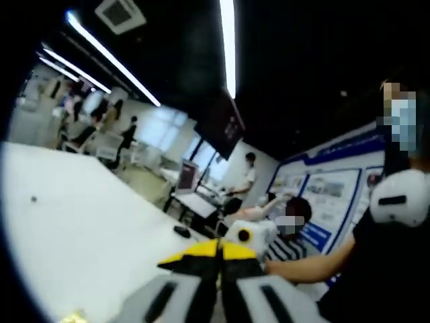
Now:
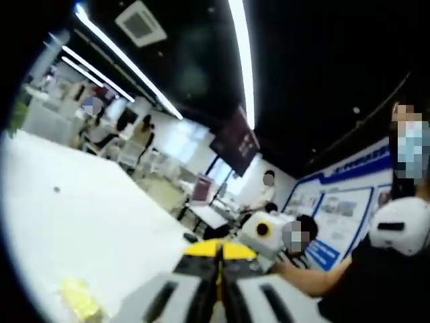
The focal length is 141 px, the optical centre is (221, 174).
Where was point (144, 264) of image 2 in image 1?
[139, 271]
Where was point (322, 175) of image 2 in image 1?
[306, 156]
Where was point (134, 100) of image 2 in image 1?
[110, 91]
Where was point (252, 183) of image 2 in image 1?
[235, 166]
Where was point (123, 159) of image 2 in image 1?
[102, 153]
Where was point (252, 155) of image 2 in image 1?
[237, 138]
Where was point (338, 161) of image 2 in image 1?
[322, 143]
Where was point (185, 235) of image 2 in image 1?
[176, 228]
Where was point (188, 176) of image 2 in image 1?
[169, 164]
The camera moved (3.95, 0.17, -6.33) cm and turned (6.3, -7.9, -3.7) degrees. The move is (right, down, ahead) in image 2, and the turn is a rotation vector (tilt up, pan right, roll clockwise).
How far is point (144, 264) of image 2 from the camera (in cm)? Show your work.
Same point in image 1: (139, 271)
Lens distortion: too large to triangulate
Depth ≈ 34.9 cm
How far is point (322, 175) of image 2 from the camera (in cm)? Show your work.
Same point in image 1: (306, 156)
Lens distortion: too large to triangulate
Depth ≈ 245.7 cm
